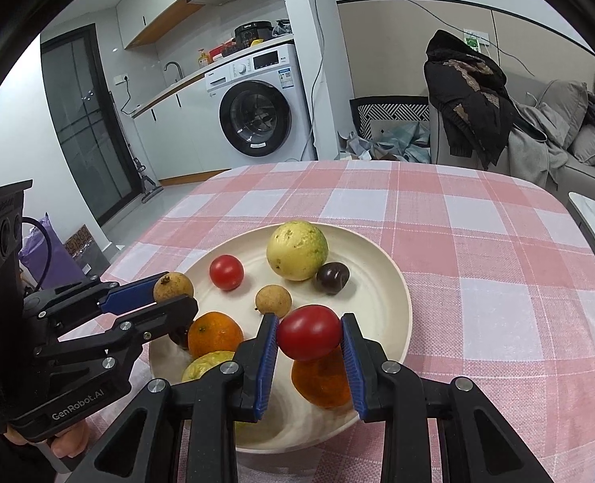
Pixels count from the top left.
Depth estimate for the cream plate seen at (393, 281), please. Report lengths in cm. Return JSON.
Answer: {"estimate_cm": 16.1}
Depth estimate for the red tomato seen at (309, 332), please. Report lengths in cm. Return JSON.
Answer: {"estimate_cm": 10.2}
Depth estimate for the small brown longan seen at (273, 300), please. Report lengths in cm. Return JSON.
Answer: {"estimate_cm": 16.9}
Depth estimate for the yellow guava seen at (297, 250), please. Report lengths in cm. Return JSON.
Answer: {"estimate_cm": 17.9}
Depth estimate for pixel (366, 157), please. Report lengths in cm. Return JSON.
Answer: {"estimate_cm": 116.3}
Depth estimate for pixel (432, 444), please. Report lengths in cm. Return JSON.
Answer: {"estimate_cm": 8.5}
